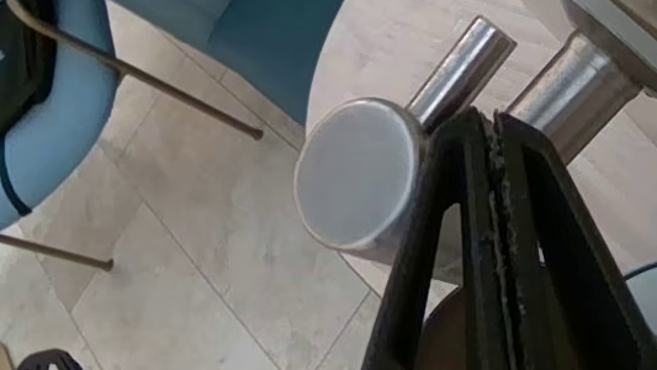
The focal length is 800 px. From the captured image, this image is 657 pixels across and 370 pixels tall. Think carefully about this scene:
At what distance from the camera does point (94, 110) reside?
4.911 ft

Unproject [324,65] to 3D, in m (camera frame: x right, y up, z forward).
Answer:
(-0.001, 0.082, 0.549)

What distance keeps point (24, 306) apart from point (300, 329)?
1.046 meters

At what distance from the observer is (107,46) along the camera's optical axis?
152.3 cm

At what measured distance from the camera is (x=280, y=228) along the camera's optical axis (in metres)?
1.632

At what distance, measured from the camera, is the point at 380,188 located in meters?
0.125

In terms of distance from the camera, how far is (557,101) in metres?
0.142

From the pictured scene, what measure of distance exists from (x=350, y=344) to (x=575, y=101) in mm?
1316

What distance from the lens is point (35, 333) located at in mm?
2156

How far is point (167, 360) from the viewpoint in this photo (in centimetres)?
175.3

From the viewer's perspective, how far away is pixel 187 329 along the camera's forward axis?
1.739 metres

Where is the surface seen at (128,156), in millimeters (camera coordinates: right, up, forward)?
(-503, 76, 2104)

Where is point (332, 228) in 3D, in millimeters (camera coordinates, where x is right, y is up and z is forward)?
(1, -7, 131)

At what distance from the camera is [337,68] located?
0.541m
